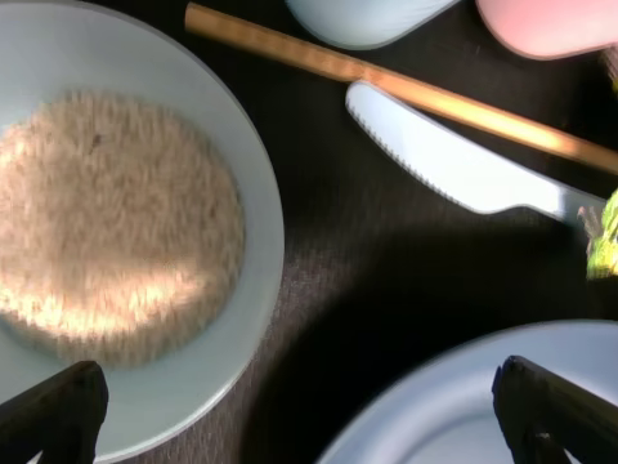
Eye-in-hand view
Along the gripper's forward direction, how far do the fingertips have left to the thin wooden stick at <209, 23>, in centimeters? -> 9.0 centimeters from the fingertips.
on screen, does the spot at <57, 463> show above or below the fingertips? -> The spot at <57, 463> appears below the fingertips in the photo.
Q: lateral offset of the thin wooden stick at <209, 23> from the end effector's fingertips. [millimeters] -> That's 31 millimeters to the left.
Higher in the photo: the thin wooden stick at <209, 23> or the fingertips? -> The thin wooden stick at <209, 23> is higher in the photo.
